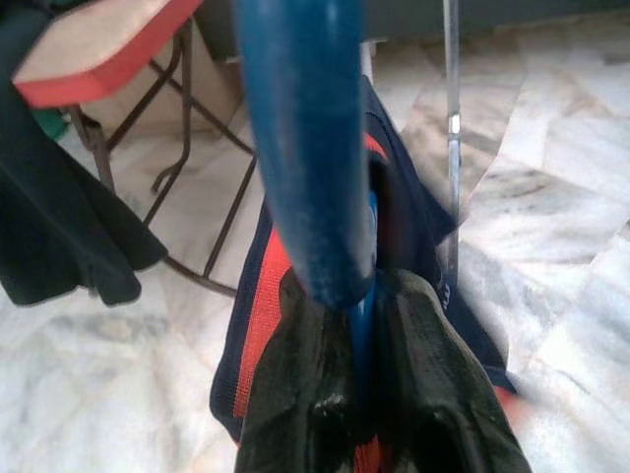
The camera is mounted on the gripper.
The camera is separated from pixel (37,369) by 101.1 cm.
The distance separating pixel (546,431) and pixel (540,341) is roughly 17.0 cm.
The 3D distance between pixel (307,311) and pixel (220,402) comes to 5.0 cm.
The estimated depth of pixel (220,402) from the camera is 10.2 cm.
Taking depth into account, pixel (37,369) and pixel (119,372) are 24.7 cm apart.
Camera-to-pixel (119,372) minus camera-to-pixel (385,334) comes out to 88.0 cm.
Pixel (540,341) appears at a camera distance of 79.1 cm.
